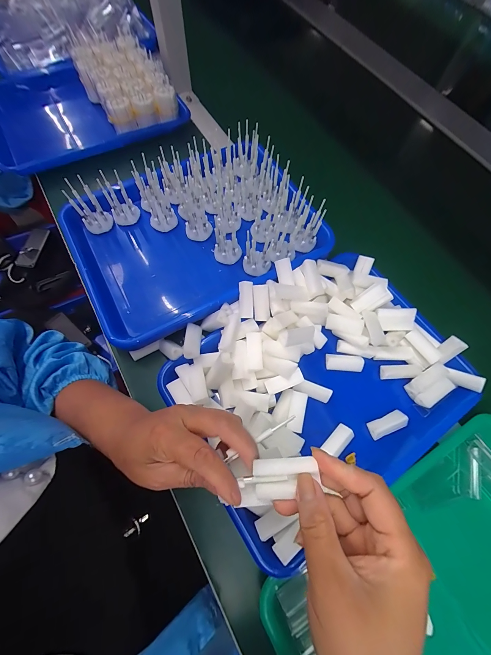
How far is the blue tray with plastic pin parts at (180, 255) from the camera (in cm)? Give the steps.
Endpoints: (92, 306), (325, 208)
Actual span ~ 36.3 cm
Span in the image = sqrt((325 - 92)**2 + (306 - 208)**2) = 253 px
Focal length ~ 270 px
Depth = focal length * actual span / span in the image = 270 * 36.3 / 253 = 38.7 cm
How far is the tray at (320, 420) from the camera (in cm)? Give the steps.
Endpoints: (264, 572), (466, 388)
Actual span ~ 33.1 cm
Span in the image = sqrt((466 - 264)**2 + (572 - 388)**2) = 273 px
Depth = focal length * actual span / span in the image = 270 * 33.1 / 273 = 32.7 cm
